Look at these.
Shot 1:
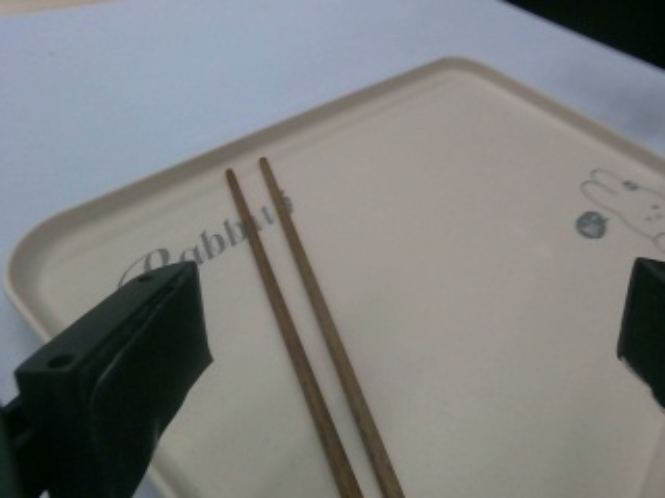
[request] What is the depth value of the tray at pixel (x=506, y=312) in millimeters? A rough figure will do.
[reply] 218mm
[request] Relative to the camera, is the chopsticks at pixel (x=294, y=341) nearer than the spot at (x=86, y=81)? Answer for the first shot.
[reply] Yes
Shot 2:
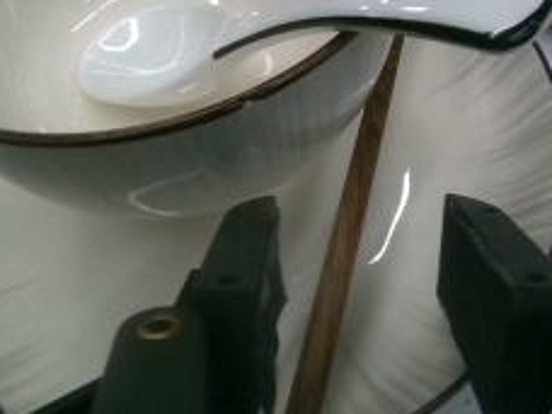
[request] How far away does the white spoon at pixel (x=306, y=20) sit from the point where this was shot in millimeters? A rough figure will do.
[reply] 91mm
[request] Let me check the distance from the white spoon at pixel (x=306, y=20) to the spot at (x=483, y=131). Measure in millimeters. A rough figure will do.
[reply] 83mm
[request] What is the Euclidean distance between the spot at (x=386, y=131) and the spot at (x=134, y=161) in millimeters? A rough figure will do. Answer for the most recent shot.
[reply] 94mm
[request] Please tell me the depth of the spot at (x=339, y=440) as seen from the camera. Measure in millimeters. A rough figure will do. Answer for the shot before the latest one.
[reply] 167mm
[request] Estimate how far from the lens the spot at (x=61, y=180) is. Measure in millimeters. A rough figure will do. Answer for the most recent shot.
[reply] 97mm
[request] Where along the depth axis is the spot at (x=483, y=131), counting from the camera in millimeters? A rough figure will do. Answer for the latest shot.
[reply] 151mm
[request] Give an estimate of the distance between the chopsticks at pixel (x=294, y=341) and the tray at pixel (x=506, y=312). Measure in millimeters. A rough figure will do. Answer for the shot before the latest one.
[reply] 106mm
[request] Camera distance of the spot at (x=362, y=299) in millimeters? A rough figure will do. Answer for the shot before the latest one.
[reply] 212mm
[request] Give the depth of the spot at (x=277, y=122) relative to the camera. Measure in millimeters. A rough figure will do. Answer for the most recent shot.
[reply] 94mm
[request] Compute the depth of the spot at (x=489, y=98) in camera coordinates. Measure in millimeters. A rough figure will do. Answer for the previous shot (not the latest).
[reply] 364mm
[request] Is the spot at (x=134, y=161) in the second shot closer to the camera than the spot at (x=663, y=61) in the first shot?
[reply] Yes
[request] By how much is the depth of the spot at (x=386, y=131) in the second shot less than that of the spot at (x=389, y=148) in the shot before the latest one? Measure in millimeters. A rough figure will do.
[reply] 133mm
